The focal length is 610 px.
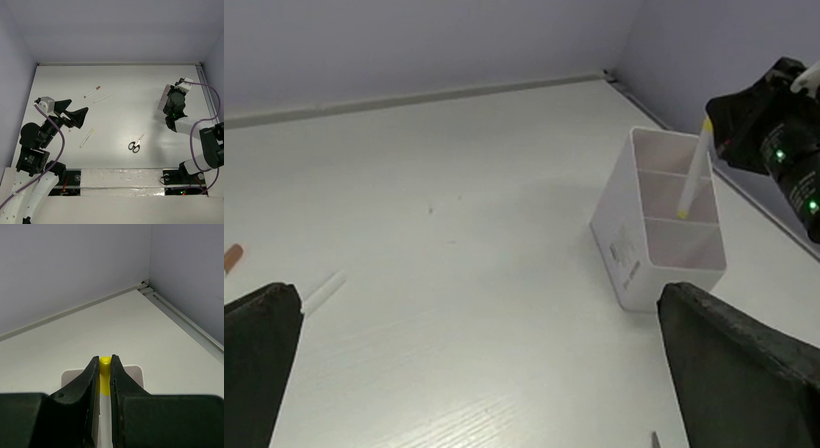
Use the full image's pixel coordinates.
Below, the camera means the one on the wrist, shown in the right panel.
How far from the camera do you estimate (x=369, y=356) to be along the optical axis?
20.27 inches

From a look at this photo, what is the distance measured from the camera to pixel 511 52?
93.1 cm

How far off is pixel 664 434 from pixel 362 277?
0.313 meters

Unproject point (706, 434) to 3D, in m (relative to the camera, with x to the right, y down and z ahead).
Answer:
(0.036, 0.042, 0.121)

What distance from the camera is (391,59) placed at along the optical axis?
2.648 ft

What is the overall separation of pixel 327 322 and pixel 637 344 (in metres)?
0.303

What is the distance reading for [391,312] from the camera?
0.555 meters

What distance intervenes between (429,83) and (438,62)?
3.6 centimetres

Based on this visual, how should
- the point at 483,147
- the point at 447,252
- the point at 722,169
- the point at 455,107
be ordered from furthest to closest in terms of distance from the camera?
1. the point at 722,169
2. the point at 455,107
3. the point at 483,147
4. the point at 447,252

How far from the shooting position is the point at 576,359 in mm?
580

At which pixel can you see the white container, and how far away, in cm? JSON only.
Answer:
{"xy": [653, 253], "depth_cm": 64.9}

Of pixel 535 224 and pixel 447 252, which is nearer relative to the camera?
pixel 447 252

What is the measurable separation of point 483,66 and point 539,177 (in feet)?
0.780

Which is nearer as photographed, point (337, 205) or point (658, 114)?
point (337, 205)

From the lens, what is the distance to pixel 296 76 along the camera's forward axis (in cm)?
74.3

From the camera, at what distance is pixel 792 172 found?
0.471 metres

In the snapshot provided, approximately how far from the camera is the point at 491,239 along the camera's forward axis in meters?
0.669

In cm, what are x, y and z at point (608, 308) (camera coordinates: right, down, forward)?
(9.0, 8.8, 64.4)
